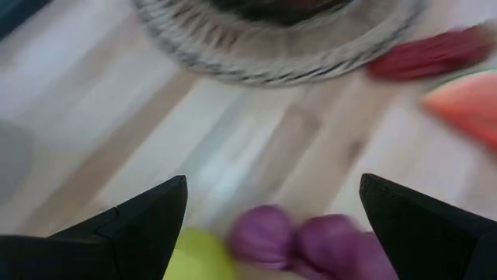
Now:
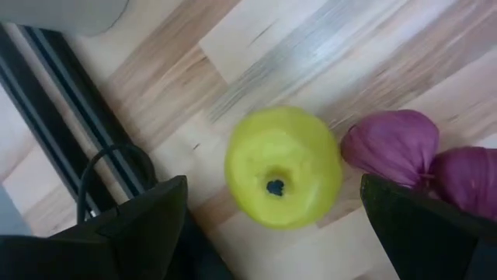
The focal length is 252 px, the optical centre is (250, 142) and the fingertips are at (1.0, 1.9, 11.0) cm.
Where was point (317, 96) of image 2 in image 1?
[206, 214]
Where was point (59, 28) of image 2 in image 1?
out of view
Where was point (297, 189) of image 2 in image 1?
out of view
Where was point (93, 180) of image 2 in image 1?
out of view
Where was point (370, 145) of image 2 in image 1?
[244, 238]
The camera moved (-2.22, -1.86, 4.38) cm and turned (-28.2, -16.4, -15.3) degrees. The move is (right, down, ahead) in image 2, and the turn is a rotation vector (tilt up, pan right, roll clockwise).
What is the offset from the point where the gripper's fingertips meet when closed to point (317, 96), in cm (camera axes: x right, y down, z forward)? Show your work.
Same point in image 1: (206, 214)
Lens distortion: small
With the camera's turn undone = (206, 214) rotated by (28.2, 16.4, 15.3) degrees = (279, 84)
Parallax in x = 279 - 317 = -38 px
Pixels from centre = 279 - 250 = 29 px
Depth = (focal length * move right - pixels from centre * move ahead) / parallax = (252 * (-2.22) - 29 * 4.38) / (-38) = (-559.44 - 127.02) / (-38) = -686.46 / (-38) = 18.1 cm
Right of the camera = (x - centre x) * depth / focal length = (317 - 250) * 18.1 / 252 = 4.8 cm
Down from the camera = (y - centre y) * depth / focal length = (96 - 142) * 18.1 / 252 = -3.3 cm
From the fingertips = (right, down, depth) - fingertips = (4.8, -3.3, 18.1) - (1.0, 1.9, 11.0) = (3.8, -5.2, 7.1) cm
Between the fingers? no
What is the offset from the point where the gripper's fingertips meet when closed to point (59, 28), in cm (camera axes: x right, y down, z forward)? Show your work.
Same point in image 1: out of view, so can't triangulate
Estimated depth: about 20.3 cm
Right of the camera: about -15.6 cm
Down from the camera: about -9.3 cm
From the fingertips = (right, down, depth) - fingertips = (-15.6, -9.3, 20.3) - (1.0, 1.9, 11.0) = (-16.6, -11.2, 9.3) cm
Between the fingers? no
